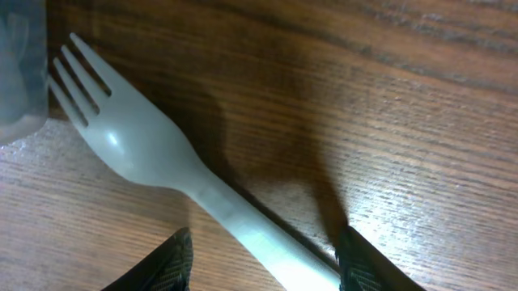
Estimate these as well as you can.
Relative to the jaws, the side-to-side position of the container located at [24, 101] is 68 millimetres to the left.
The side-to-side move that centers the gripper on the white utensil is 34 millimetres to the left.
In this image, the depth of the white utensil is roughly 77 millimetres.
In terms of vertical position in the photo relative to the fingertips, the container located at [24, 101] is further up.
